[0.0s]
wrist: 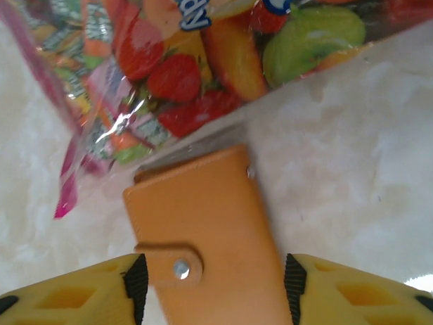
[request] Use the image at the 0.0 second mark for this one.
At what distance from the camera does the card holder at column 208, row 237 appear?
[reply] 15.0 centimetres
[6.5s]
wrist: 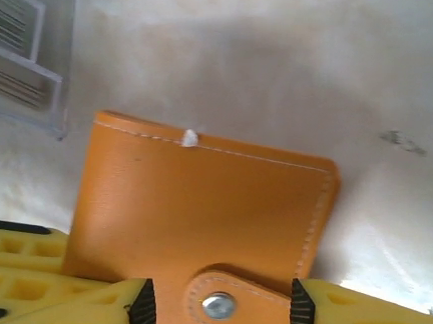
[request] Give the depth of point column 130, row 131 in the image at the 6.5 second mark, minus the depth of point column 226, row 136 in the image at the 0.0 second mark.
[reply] -4.2 centimetres
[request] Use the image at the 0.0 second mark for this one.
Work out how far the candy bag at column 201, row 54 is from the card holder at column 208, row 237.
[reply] 9.4 centimetres
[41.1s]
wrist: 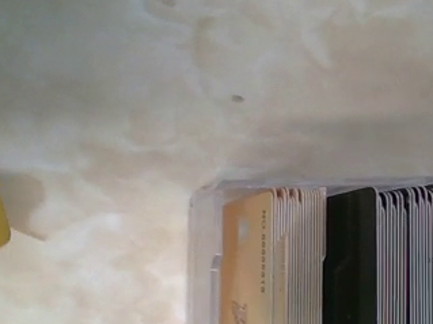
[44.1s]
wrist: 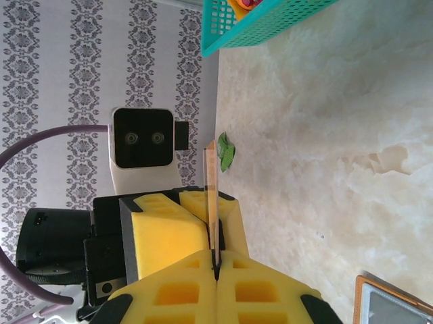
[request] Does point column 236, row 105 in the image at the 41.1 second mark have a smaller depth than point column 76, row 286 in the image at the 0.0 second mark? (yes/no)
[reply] No
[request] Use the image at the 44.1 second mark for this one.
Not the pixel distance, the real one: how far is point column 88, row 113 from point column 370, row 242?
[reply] 66.6 centimetres
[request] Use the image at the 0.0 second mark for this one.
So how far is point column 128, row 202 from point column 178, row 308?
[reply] 6.9 centimetres
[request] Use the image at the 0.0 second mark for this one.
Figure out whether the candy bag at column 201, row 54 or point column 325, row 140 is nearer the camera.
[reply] The candy bag at column 201, row 54
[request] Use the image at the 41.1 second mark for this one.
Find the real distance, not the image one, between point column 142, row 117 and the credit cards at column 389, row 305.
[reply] 13.3 centimetres
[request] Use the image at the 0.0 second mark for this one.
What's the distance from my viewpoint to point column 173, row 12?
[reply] 10.1 centimetres
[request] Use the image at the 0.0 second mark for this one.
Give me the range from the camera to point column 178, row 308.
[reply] 16.1 centimetres
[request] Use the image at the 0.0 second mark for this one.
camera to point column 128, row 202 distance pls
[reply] 16.4 centimetres
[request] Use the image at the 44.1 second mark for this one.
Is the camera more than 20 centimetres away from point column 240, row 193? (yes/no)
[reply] Yes
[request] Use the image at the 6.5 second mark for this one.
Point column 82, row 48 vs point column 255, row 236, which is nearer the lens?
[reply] Point column 255, row 236
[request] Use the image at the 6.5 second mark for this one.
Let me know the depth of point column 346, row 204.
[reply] 12.9 centimetres
